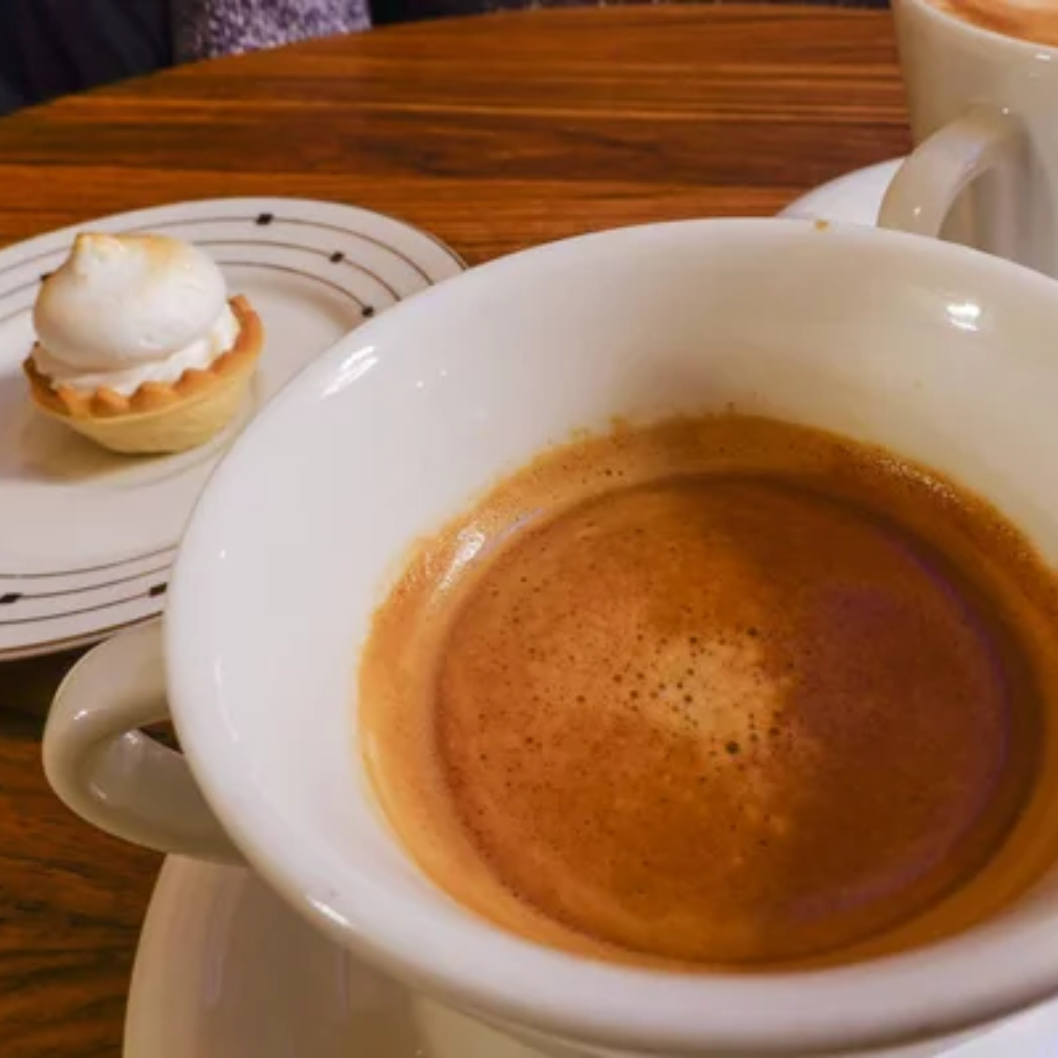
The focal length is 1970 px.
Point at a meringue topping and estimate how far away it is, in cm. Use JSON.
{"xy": [130, 313], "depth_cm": 37.6}
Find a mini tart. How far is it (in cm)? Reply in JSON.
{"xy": [160, 400], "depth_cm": 36.8}
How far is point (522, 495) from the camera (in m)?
0.283
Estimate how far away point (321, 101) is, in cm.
44.8
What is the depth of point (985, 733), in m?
0.258
